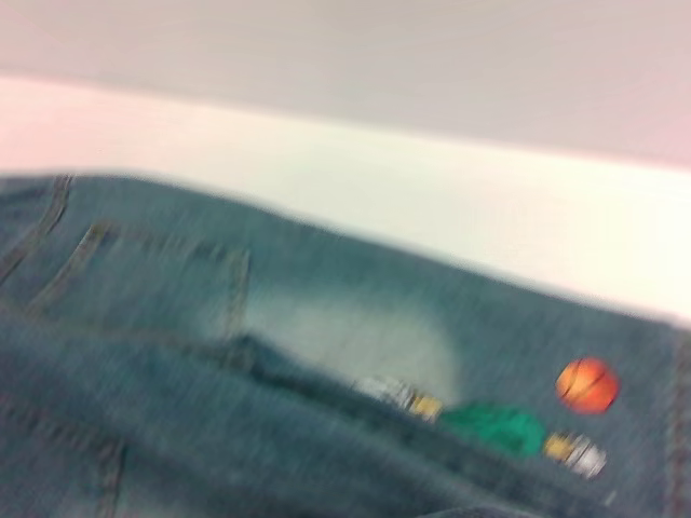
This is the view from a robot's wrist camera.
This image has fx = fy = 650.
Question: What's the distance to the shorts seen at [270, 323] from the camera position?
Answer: around 37.8 cm

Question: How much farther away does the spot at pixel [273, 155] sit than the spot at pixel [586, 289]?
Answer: around 11.7 cm

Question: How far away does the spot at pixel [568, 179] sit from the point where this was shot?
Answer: around 44.6 cm

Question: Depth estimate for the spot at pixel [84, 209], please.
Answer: around 45.3 cm

